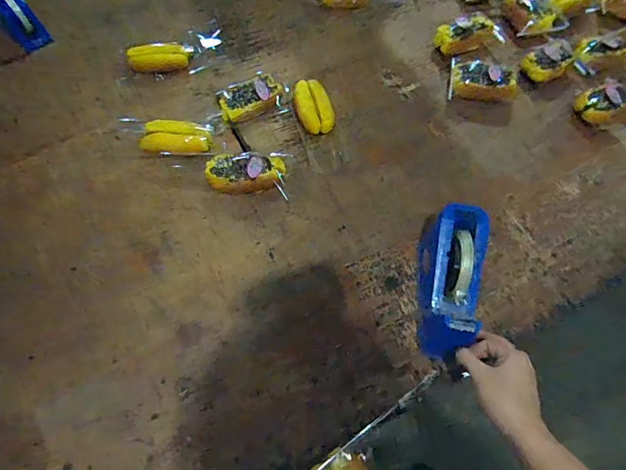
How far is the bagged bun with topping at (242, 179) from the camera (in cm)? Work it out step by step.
Opposite edges: (204, 174), (286, 176)
Physical size: about 13.8 cm
Size in pixels = sqrt((286 - 204)^2 + (176 - 174)^2) = 82 px
Focal length: about 410 px
Depth = focal length * physical size / size in pixels = 410 * 13.8 / 82 = 69.0 cm
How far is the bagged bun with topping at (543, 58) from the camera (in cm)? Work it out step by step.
Opposite edges: (522, 73), (573, 51)
Physical size: about 11.2 cm
Size in pixels = sqrt((573 - 522)^2 + (73 - 51)^2) = 56 px
Depth = focal length * physical size / size in pixels = 410 * 11.2 / 56 = 82.0 cm
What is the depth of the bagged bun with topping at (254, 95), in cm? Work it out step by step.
Opposite edges: (221, 111), (283, 86)
Physical size: about 12.6 cm
Size in pixels = sqrt((283 - 221)^2 + (111 - 86)^2) = 67 px
Depth = focal length * physical size / size in pixels = 410 * 12.6 / 67 = 77.1 cm
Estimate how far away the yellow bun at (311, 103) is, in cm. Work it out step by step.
Opposite edges: (303, 79), (323, 134)
Physical size: about 11.0 cm
Size in pixels = sqrt((323 - 303)^2 + (134 - 79)^2) = 59 px
Depth = focal length * physical size / size in pixels = 410 * 11.0 / 59 = 76.4 cm
